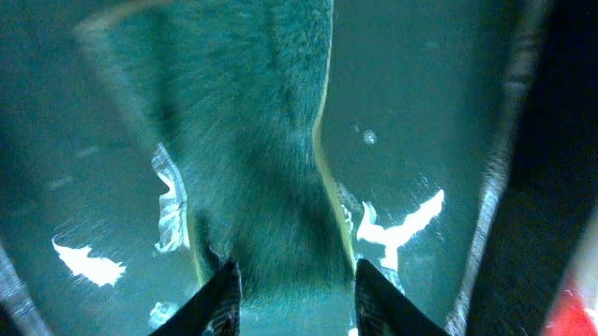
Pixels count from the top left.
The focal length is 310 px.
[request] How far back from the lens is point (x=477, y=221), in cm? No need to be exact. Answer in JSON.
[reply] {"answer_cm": 12}
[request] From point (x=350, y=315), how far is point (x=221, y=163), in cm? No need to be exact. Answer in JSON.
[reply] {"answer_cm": 8}
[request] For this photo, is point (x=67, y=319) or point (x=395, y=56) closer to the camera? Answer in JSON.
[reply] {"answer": "point (x=395, y=56)"}
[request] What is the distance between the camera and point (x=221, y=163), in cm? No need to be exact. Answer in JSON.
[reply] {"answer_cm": 9}
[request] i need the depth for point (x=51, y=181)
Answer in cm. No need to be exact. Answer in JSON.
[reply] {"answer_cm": 9}
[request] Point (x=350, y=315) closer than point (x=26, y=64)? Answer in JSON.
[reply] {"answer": false}
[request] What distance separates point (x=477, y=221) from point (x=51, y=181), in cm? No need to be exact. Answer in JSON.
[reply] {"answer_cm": 15}
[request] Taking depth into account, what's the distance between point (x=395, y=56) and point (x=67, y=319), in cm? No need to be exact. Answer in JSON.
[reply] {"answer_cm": 15}
